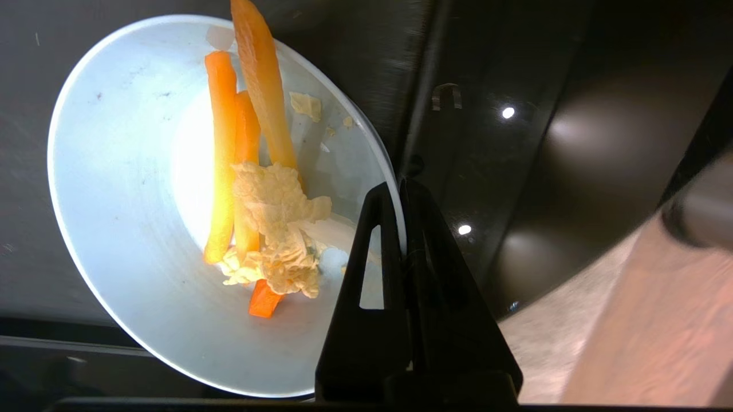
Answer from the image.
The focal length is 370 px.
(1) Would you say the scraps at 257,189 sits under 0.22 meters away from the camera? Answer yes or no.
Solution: Yes
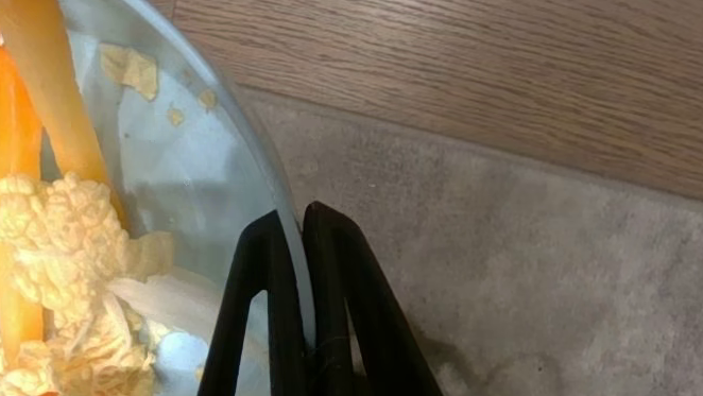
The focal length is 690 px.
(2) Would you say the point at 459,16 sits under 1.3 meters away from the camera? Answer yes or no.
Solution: Yes
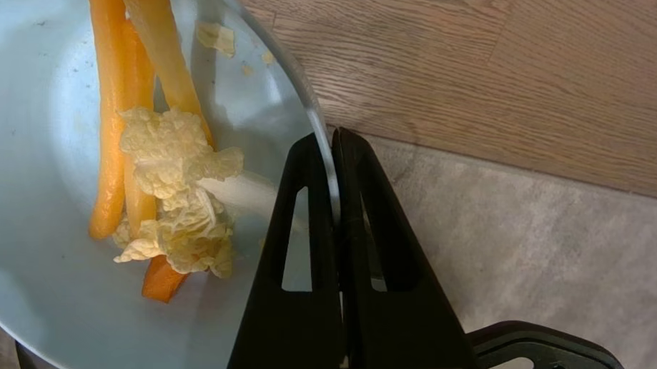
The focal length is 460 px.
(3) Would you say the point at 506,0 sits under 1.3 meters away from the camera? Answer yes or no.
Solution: Yes
